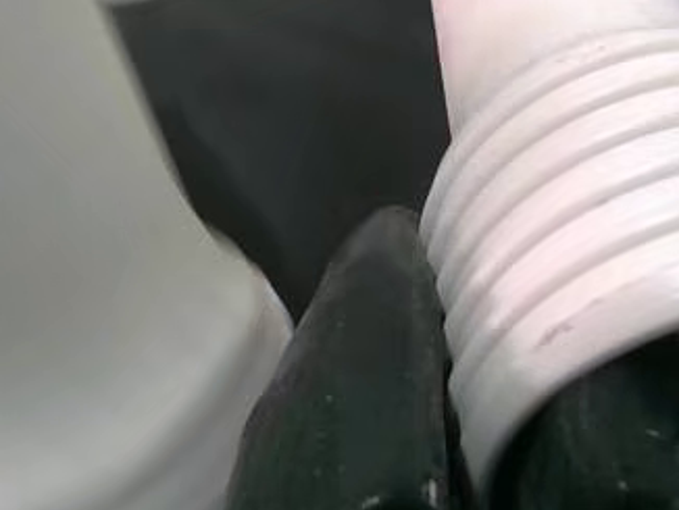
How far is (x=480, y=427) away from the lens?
0.063 m

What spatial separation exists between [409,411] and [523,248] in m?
0.016

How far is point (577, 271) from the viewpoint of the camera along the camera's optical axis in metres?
0.062

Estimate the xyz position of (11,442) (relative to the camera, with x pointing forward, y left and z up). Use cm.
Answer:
(8.6, 3.2, -1.8)

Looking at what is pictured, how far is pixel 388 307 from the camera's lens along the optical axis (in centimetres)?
6.4

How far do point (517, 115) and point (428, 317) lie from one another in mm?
21

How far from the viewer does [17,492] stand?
0.085 metres

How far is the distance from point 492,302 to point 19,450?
5.0 cm

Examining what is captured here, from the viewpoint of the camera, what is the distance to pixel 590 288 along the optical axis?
6.0cm

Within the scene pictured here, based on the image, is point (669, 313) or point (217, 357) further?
point (217, 357)

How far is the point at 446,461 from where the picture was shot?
0.190 feet

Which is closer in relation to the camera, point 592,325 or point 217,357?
point 592,325

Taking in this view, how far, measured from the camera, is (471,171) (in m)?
0.073

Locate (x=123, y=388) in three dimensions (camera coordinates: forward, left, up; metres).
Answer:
(0.083, 0.020, -0.012)

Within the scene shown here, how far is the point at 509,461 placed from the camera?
6.3 cm

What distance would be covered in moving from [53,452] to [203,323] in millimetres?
18

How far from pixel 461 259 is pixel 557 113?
15 millimetres

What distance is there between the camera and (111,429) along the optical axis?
0.265ft

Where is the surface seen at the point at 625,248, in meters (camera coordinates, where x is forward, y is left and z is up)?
(0.060, -0.021, 0.000)
